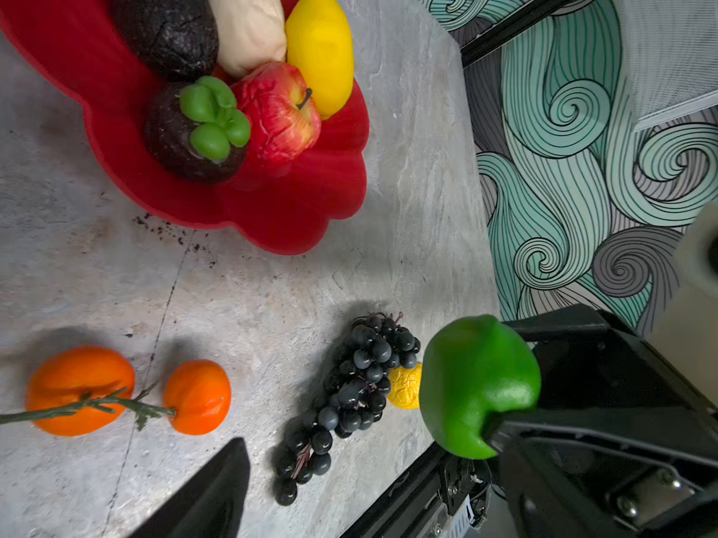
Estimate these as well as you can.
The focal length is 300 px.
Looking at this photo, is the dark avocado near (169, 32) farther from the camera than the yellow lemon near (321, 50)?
no
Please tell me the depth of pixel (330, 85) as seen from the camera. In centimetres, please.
26.4 centimetres from the camera.
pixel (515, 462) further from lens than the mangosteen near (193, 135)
no
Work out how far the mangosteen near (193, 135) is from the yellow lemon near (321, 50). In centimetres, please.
The distance is about 12.9 centimetres.
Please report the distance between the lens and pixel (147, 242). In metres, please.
The camera is 0.214 metres from pixel (147, 242).
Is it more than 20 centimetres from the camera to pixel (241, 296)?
yes
